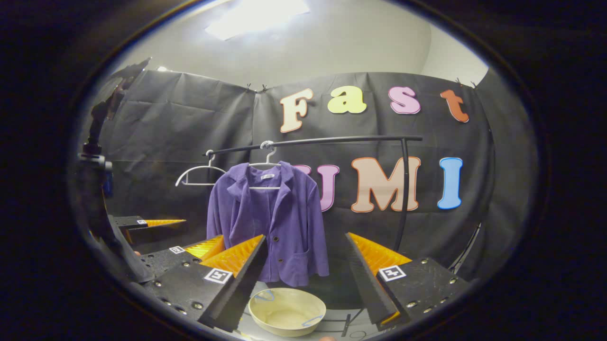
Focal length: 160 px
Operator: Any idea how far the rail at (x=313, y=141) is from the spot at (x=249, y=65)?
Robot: Roughly 1.198m in a straight line.
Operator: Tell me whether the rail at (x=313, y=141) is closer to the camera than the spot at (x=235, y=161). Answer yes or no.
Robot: Yes.
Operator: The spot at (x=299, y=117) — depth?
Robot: Approximately 0.924m.
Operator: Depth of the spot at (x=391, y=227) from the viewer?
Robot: Approximately 0.640m.
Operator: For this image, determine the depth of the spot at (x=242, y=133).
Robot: That's 0.986m.
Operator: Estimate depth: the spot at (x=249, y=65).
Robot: About 0.949m.
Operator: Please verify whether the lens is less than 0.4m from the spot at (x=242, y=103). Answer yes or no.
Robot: No.
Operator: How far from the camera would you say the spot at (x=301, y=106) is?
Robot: That's 0.922m.
